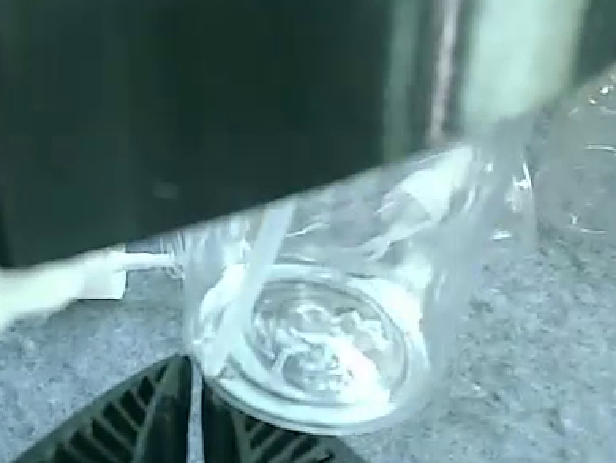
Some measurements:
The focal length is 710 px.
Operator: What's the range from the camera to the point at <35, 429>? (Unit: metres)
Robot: 0.192 metres
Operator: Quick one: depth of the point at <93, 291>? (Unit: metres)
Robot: 0.217 metres
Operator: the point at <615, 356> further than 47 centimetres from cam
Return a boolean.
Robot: false
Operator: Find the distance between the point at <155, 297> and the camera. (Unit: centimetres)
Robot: 22.6 centimetres
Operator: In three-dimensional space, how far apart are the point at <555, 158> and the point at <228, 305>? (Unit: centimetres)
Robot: 21.1 centimetres
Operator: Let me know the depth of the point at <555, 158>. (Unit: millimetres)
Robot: 293 millimetres
